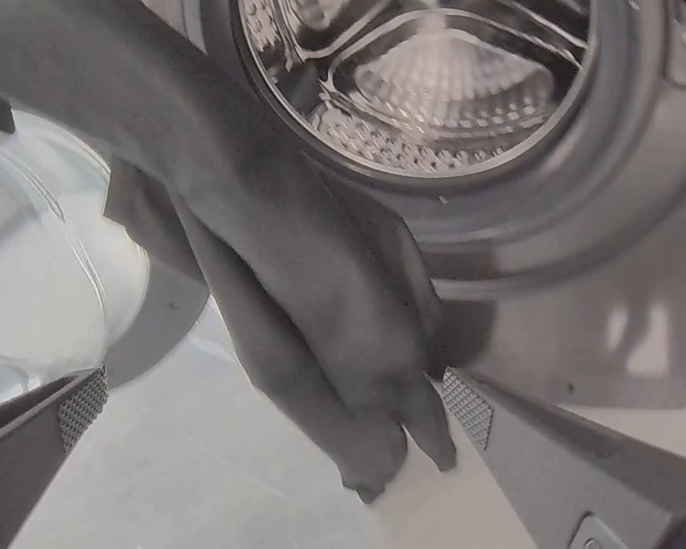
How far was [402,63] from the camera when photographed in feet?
1.613

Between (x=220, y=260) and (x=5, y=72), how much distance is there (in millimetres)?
117

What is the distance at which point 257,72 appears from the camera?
328mm

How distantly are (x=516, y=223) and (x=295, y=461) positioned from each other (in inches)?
18.92

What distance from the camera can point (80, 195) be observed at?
10.27 inches

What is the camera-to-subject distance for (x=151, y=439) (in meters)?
0.656

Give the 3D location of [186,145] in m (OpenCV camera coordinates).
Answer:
(-0.055, -0.045, 0.114)

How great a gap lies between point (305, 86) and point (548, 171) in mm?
396

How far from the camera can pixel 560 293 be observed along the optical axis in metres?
0.309

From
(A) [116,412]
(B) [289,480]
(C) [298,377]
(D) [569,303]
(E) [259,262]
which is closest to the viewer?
(E) [259,262]

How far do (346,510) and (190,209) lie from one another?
507 millimetres

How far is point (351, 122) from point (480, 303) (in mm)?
366

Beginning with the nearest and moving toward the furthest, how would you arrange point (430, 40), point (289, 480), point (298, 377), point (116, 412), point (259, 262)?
point (259, 262), point (298, 377), point (430, 40), point (289, 480), point (116, 412)

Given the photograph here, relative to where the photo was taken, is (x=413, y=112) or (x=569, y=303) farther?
(x=413, y=112)

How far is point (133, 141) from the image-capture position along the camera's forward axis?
0.109 meters

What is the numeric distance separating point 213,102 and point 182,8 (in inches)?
7.95

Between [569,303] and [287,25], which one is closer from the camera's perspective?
[569,303]

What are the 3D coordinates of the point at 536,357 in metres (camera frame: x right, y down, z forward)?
(0.216, 0.098, 0.398)

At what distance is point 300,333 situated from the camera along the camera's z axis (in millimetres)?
180

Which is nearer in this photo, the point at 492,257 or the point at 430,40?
the point at 492,257

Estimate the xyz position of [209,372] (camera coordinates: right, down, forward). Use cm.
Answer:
(-27.1, 21.5, 73.7)

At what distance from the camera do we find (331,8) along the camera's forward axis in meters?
0.455

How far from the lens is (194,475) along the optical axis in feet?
1.910
